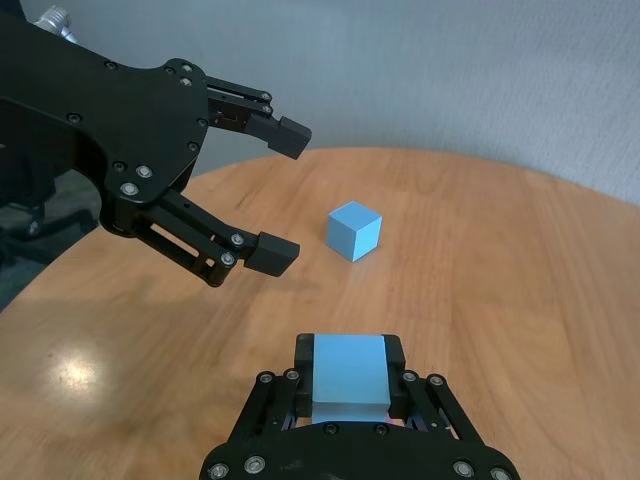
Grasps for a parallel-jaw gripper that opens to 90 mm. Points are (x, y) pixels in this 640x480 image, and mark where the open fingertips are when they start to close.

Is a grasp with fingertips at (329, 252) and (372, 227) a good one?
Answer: Yes

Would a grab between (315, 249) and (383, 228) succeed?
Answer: Yes

